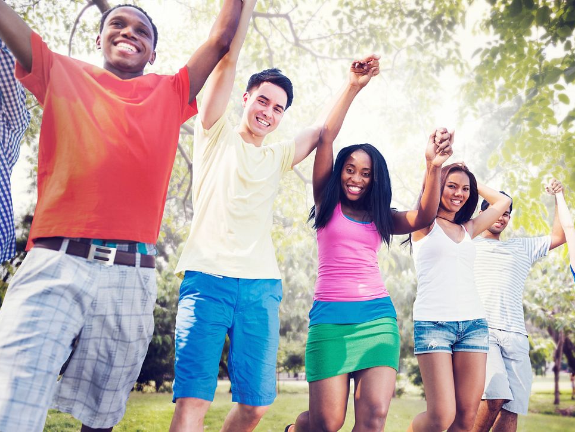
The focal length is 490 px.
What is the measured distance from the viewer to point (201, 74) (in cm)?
166

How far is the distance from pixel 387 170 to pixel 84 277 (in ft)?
4.41

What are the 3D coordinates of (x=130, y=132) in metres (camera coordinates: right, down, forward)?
(-0.46, -0.25, 1.45)

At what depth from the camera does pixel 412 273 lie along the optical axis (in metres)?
5.32

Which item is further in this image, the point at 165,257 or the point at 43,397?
the point at 165,257

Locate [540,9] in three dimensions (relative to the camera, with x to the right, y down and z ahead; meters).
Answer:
(2.07, -1.69, 4.04)

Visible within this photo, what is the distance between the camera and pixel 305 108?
213 inches

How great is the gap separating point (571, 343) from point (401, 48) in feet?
20.0

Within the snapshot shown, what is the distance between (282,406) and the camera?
567 centimetres

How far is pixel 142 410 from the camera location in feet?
15.9

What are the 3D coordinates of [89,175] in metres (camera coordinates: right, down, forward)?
(-0.56, -0.11, 1.38)

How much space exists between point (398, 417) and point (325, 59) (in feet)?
13.6

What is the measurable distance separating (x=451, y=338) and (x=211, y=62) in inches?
63.3

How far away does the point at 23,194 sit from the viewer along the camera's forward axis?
4676mm

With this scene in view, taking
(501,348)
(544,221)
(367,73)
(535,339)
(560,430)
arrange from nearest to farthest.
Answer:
(367,73) < (501,348) < (544,221) < (560,430) < (535,339)

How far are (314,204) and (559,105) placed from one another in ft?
11.5

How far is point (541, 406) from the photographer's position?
313 inches

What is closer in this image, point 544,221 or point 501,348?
point 501,348

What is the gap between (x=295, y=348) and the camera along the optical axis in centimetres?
587

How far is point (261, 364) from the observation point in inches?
69.3

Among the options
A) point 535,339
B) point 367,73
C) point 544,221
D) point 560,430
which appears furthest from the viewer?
point 535,339

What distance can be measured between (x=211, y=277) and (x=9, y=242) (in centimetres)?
65
